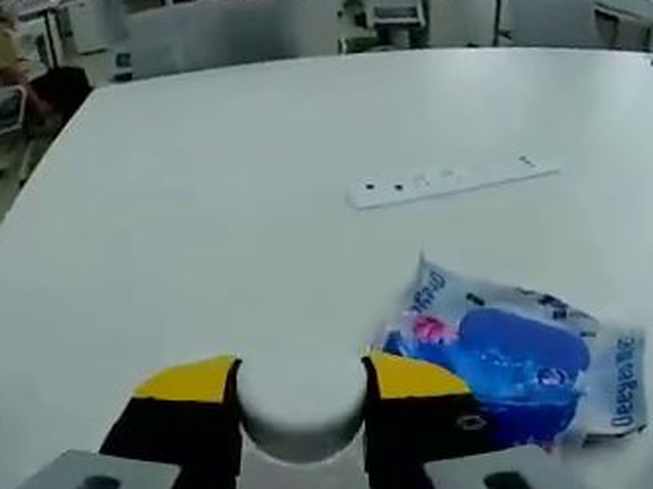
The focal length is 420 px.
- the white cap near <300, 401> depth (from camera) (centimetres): 9.4
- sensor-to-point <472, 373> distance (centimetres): 23.8
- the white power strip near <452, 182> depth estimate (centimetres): 48.3
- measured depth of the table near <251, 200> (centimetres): 46.5
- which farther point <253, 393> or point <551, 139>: point <551, 139>
